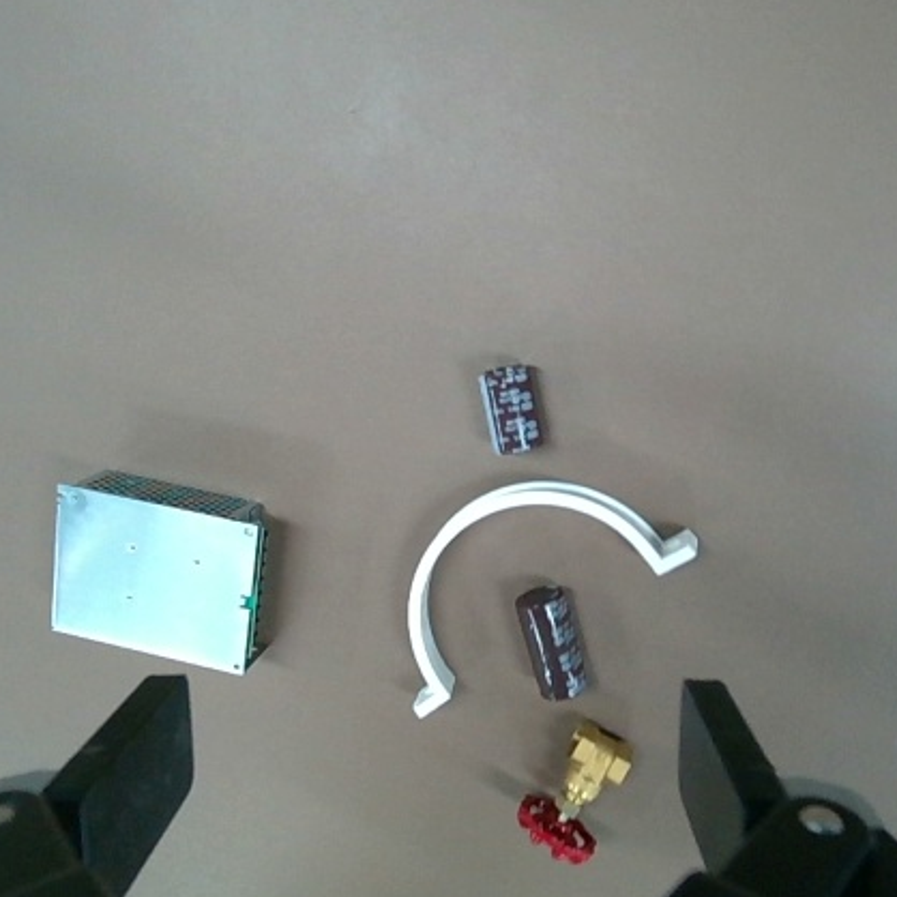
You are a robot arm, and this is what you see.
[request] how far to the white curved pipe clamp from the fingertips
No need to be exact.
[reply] 329 millimeters.
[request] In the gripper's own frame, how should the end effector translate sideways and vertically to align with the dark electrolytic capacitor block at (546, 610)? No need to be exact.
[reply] Right: 44 millimeters; down: 81 millimeters.
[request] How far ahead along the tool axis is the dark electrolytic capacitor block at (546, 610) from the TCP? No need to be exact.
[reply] 312 millimeters.
